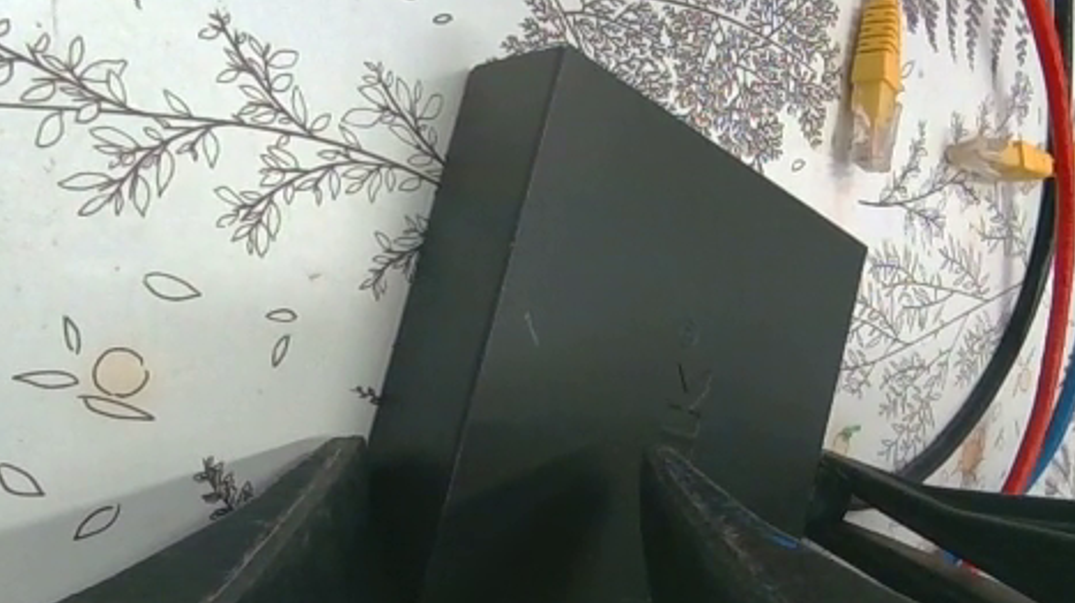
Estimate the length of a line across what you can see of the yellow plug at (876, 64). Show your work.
True span ≈ 4.5 cm
Edges: (873, 171), (878, 1)
Span in the image = √((878 - 873)² + (171 - 1)²) = 170 px
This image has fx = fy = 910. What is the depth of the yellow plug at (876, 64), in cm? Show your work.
Depth = focal length · true span / span in the image = 910 · 4.5 / 170 = 24.1 cm
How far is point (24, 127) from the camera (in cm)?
11.7
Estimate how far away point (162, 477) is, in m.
0.133
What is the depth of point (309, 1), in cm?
14.0
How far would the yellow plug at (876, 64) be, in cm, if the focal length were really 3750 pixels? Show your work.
Depth = focal length · true span / span in the image = 3750 · 4.5 / 170 = 99.3 cm
